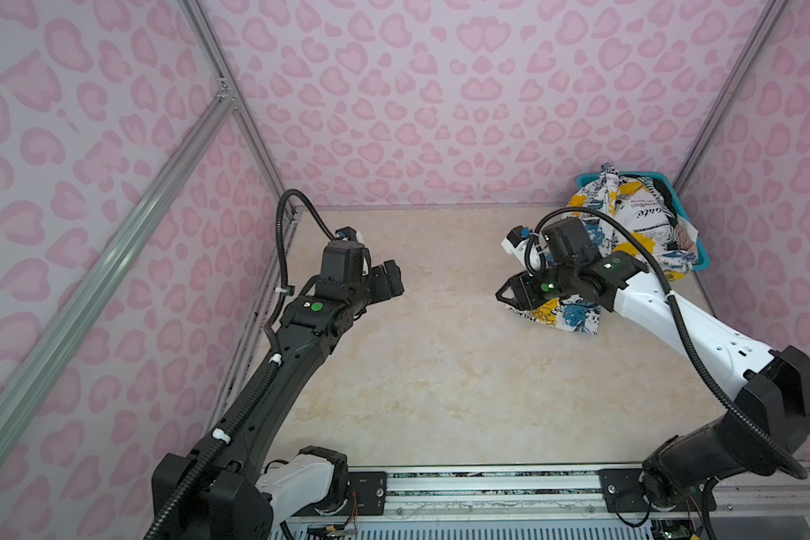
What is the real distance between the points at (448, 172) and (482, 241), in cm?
22.6
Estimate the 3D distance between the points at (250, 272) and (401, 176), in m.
0.491
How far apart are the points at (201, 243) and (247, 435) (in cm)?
60.7
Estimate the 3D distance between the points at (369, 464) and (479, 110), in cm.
84.8
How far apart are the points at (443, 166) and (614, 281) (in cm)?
70.3
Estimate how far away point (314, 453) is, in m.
0.656
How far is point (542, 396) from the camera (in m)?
0.865
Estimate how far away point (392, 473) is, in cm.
78.2
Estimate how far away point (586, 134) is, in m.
1.079
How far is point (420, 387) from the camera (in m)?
0.883
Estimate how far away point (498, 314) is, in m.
0.998
